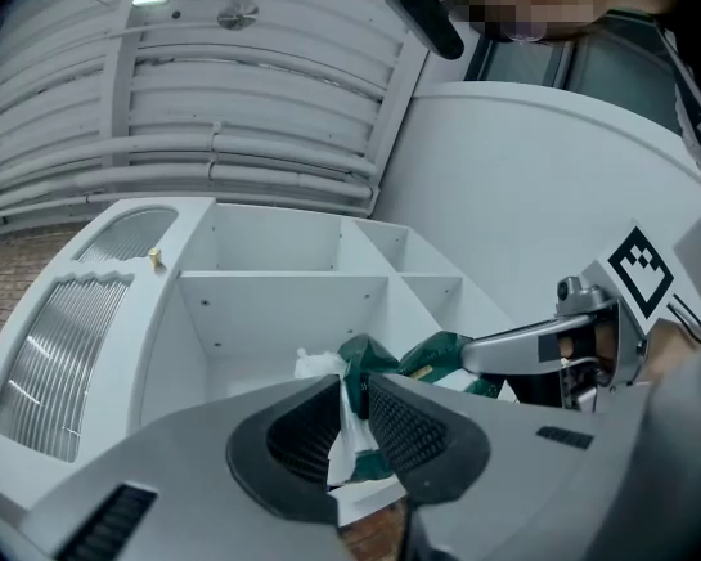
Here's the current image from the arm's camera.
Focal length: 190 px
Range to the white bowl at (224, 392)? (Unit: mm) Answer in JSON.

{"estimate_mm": null}

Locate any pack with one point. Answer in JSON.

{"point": [426, 358]}

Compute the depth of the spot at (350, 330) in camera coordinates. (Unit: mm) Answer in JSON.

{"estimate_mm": 481}

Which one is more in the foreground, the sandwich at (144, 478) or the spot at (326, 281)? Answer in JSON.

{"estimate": null}

